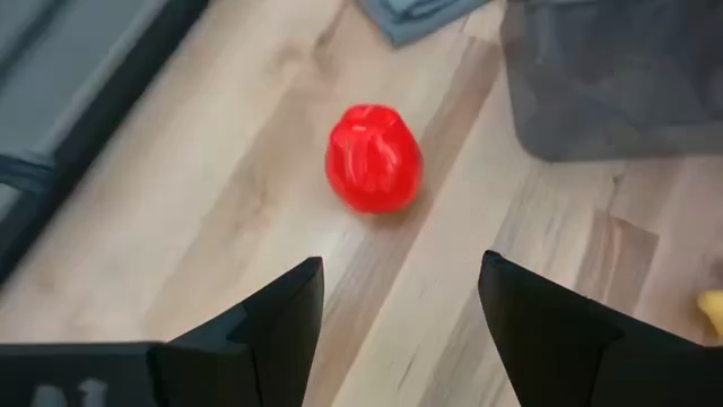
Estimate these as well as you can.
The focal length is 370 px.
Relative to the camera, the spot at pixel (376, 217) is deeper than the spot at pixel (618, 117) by 6.9 cm.
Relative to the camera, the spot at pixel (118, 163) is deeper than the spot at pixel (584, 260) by 3.6 cm.
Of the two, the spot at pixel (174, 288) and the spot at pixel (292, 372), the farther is the spot at pixel (174, 288).
